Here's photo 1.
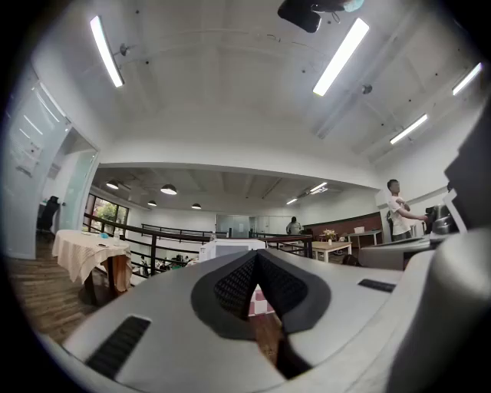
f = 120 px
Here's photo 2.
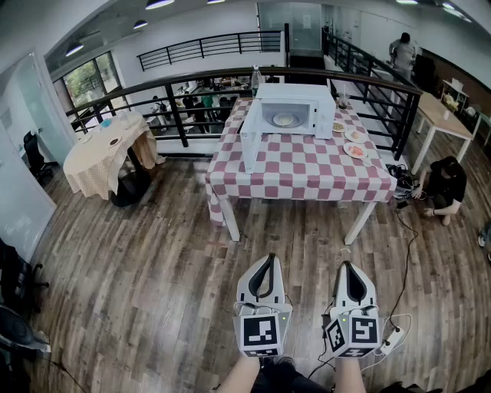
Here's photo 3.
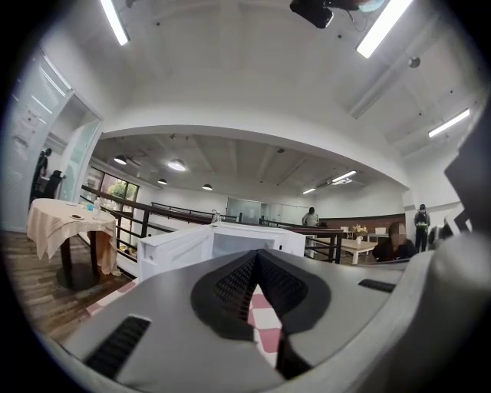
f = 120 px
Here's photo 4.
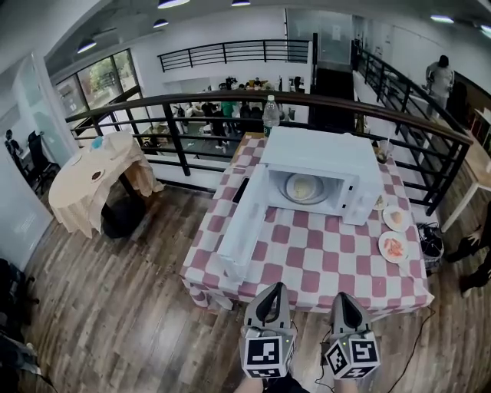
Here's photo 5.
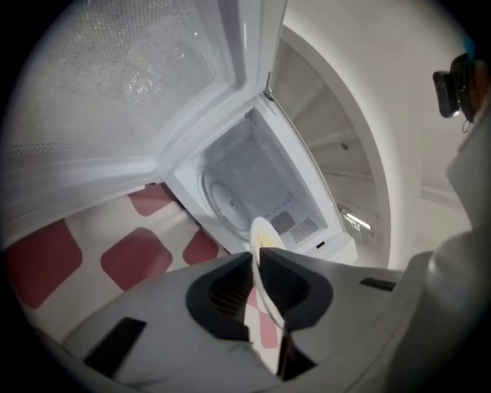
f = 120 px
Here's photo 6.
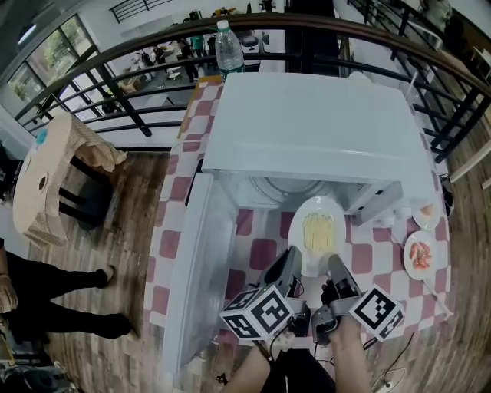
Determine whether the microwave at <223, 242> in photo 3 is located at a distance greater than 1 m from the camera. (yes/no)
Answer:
No.
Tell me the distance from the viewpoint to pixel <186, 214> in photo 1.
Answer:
5.15 m.
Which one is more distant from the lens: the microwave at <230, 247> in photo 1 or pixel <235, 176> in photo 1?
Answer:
Pixel <235, 176> in photo 1.
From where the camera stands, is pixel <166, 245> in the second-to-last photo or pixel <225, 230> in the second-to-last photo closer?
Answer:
Pixel <166, 245> in the second-to-last photo.
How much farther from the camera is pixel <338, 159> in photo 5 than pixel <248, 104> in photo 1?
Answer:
0.57 m.
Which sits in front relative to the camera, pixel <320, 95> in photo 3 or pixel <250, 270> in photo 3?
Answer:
Pixel <250, 270> in photo 3.
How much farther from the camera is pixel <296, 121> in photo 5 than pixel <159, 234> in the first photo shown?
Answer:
1.84 m.
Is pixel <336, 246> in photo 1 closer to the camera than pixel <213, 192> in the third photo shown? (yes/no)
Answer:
Yes.
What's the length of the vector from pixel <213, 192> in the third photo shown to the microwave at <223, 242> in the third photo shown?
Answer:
4.82 m.
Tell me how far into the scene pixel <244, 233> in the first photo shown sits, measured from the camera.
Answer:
5.47 m.
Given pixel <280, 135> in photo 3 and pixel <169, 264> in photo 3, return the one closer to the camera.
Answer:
Pixel <169, 264> in photo 3.
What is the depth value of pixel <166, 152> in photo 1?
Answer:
1.77 m.
